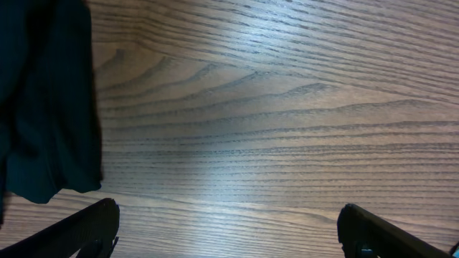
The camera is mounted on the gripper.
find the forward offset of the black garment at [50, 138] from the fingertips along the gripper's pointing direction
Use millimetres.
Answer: 62 mm ahead.
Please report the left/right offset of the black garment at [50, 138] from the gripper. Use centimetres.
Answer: From here, 11.7 cm to the left.
